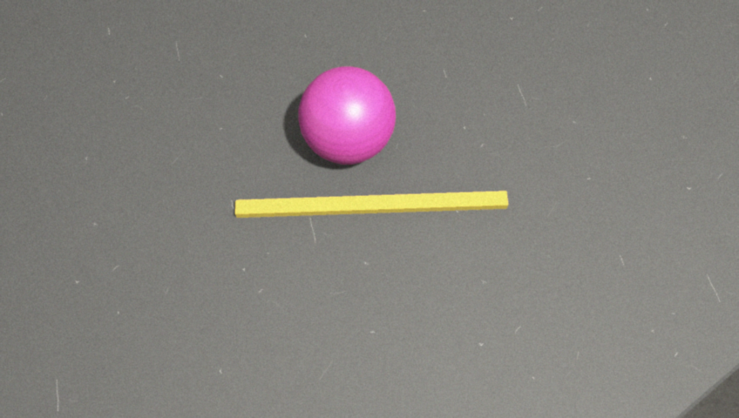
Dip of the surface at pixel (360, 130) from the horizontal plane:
52 deg
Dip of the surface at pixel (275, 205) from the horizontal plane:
0 deg
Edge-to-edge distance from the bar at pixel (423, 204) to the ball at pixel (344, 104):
1.9 centimetres
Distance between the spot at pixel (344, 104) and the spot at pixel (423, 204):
7.6 centimetres
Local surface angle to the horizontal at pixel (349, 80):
12 deg
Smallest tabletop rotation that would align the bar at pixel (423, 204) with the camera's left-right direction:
2 deg
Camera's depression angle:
64 deg
